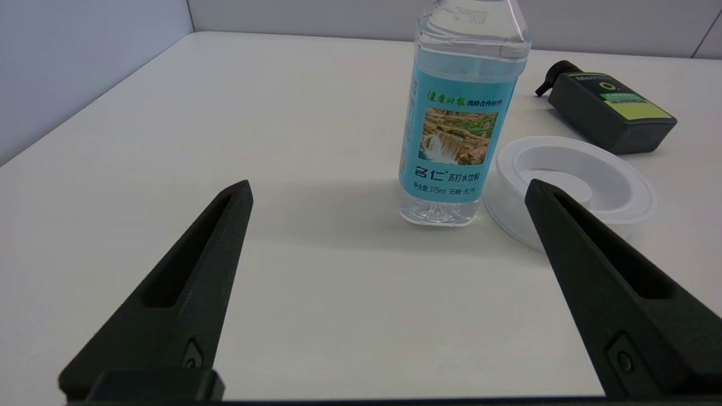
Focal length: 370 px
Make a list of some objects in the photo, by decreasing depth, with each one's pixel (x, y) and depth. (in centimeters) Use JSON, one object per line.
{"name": "black bottle", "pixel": [613, 117], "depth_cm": 32.8}
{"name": "white round plastic container", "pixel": [606, 185], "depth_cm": 26.9}
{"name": "clear plastic water bottle", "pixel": [470, 55], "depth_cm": 18.4}

